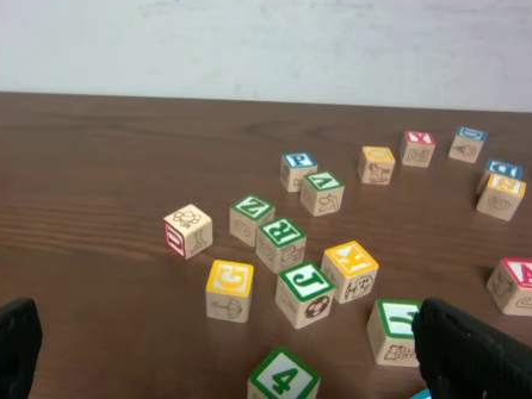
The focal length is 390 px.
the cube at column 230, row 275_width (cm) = 3.1
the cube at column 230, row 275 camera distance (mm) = 276
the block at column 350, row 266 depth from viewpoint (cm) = 28.4
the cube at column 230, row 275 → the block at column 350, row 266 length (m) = 0.088
